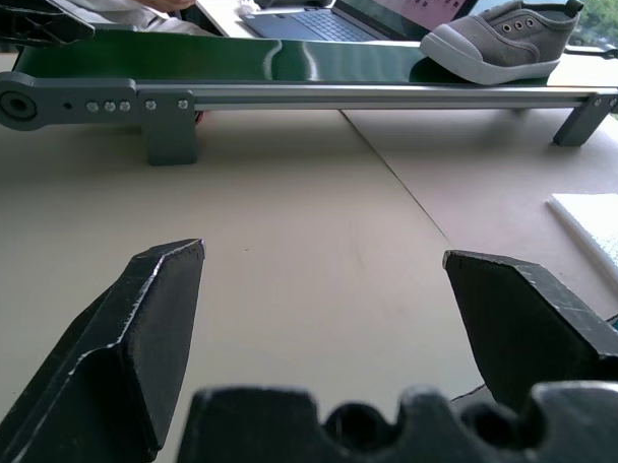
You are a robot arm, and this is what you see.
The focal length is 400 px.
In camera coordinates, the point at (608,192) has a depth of 43.1 cm.
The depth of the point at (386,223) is 34.0 cm.
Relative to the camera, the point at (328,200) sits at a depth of 34.8 cm.
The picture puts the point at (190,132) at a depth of 30.9 cm.
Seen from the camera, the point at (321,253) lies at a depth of 30.2 cm.
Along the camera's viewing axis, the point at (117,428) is 6.1 cm out.
